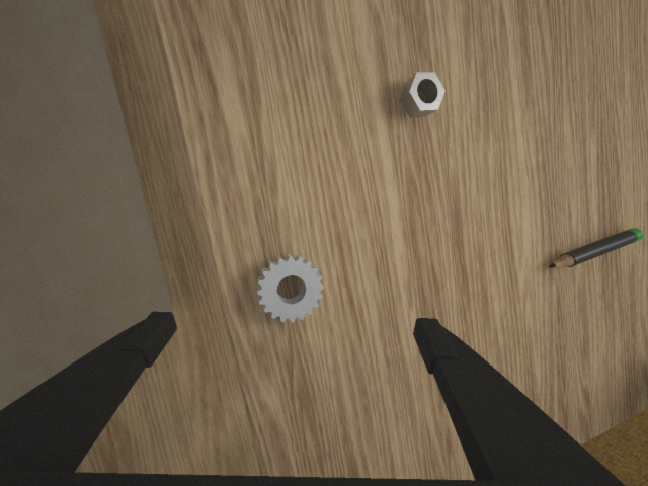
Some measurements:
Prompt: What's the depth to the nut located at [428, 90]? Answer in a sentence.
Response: It's about 15cm away.

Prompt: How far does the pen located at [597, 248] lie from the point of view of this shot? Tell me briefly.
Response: 19cm, roughly.

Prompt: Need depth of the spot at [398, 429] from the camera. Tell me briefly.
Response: Maybe 16cm.

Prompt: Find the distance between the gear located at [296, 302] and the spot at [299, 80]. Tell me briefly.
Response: Estimated: 11cm.

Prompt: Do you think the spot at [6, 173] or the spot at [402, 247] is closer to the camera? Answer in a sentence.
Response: The spot at [402, 247] is closest.

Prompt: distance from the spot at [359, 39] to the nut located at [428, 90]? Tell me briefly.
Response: Best guess: 5cm.

